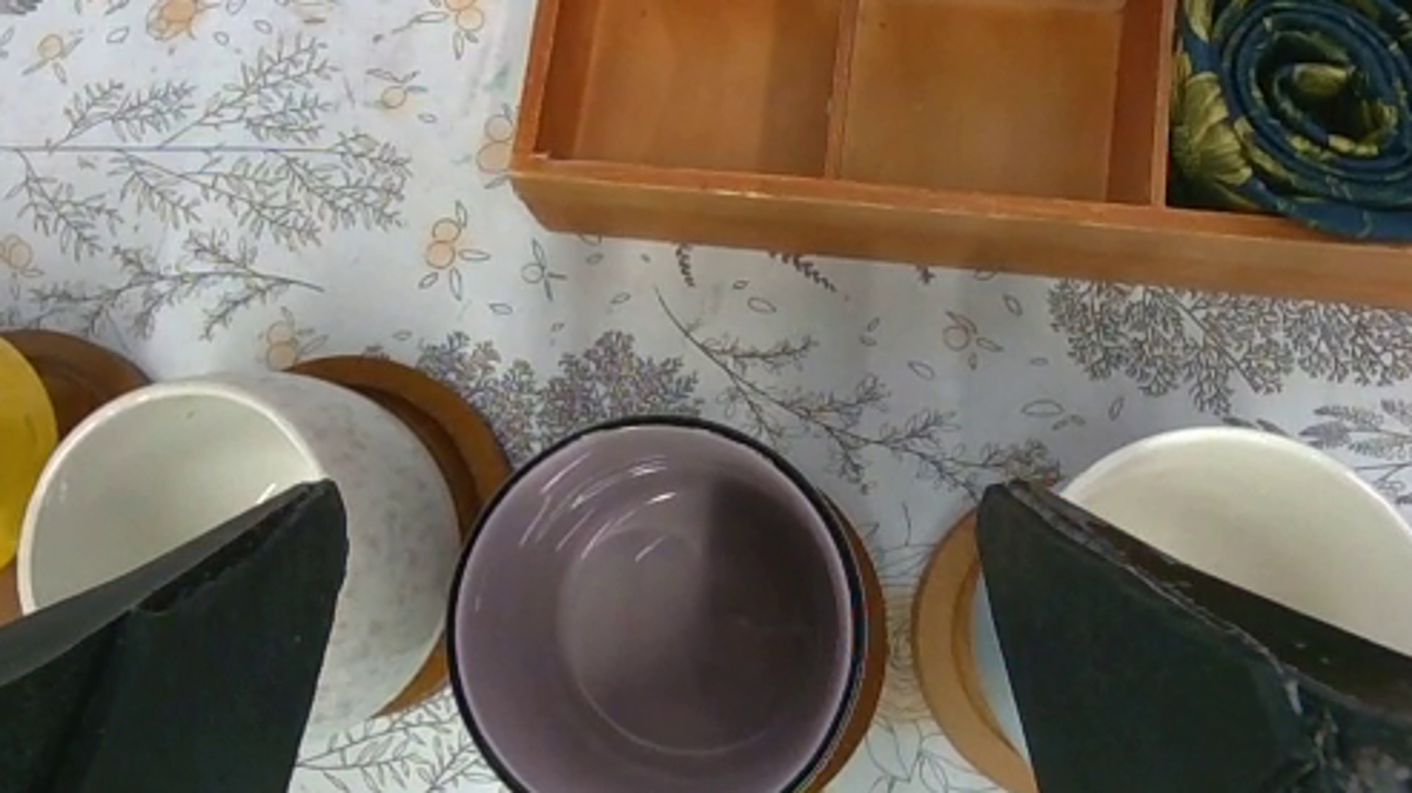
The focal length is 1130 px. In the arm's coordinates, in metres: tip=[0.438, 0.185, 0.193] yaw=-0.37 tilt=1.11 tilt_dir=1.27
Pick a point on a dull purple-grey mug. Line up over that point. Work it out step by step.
Dull purple-grey mug: pixel (651, 674)
Where the gripper would land: (751, 575)
Gap right in the picture ≈ -0.028 m
Gap up in the picture ≈ -0.027 m
Picture right, in the arm's axes = (cos(yaw), sin(yaw)) = (cos(-0.37), sin(-0.37)) = (0.932, -0.362)
Picture up, in the arm's axes = (-sin(yaw), cos(yaw)) = (0.362, 0.932)
Move = gap right × picture right + gap up × picture up = -0.028 × (0.932, -0.362) + (-0.027) × (0.362, 0.932) = (-0.036, -0.015) m
Goal = tip + move = (0.438, 0.185) + (-0.036, -0.015) = (0.402, 0.170) m
Distance to move = √((-0.036)² + (-0.015)²) = 0.039 m
Lined up already (within 0.02 m)? 0.039 ≥ 0.02, so no
